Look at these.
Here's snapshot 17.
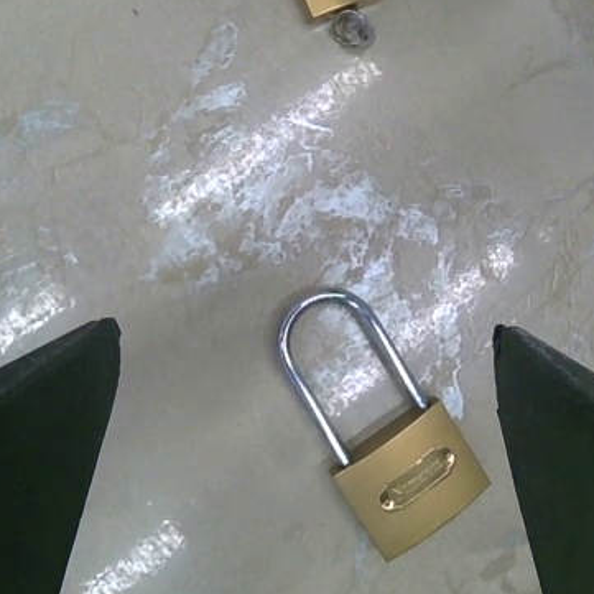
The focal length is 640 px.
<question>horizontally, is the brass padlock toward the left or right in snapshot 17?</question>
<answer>right</answer>
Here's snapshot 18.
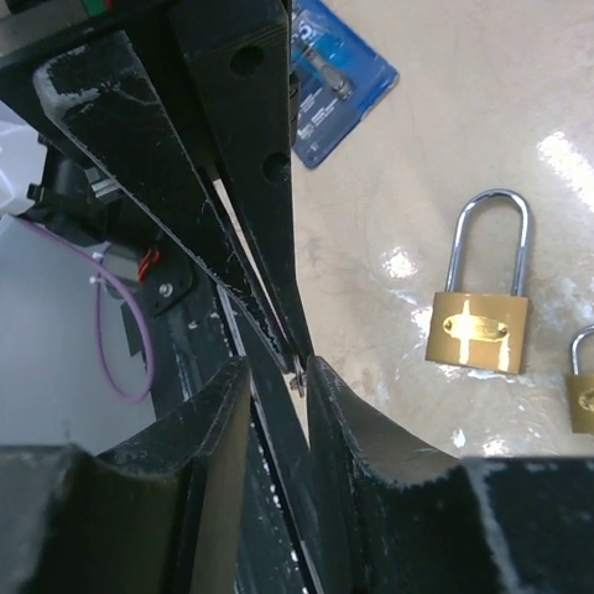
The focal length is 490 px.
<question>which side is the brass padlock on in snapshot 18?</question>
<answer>right</answer>
